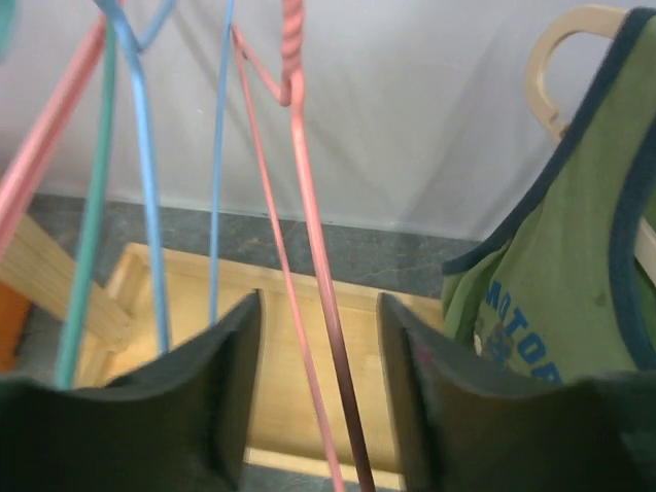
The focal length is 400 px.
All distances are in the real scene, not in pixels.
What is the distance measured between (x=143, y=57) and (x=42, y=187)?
34.7 centimetres

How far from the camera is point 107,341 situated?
1.582 feet

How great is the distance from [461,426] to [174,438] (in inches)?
1.73

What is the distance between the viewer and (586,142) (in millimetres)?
268

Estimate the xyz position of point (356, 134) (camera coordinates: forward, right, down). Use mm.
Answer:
(499, 36, -139)

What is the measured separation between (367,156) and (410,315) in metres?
0.438

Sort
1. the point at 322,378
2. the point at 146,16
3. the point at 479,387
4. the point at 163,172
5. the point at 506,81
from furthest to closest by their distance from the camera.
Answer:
the point at 163,172 → the point at 322,378 → the point at 506,81 → the point at 146,16 → the point at 479,387

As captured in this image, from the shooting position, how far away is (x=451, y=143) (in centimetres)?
50.1

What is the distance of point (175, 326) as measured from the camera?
0.551m

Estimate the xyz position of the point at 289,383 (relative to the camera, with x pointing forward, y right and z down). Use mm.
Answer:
(532, -51, 182)

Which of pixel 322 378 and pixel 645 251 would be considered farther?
pixel 322 378

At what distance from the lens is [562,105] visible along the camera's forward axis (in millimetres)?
437

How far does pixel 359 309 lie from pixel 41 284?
0.389 metres

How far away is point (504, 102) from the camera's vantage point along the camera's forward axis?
44.0cm

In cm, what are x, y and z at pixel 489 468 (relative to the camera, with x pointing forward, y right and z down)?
(5.8, 2.3, 3.2)

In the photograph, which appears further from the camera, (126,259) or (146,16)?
(126,259)

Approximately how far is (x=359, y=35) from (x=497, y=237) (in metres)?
0.233

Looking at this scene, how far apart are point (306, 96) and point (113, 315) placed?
1.145 feet

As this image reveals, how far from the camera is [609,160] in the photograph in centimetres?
25.2

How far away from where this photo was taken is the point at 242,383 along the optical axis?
10.8 centimetres

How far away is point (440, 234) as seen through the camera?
26.50 inches

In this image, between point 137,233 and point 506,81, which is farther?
point 137,233

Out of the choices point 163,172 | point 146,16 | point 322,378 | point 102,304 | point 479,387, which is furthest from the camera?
point 163,172
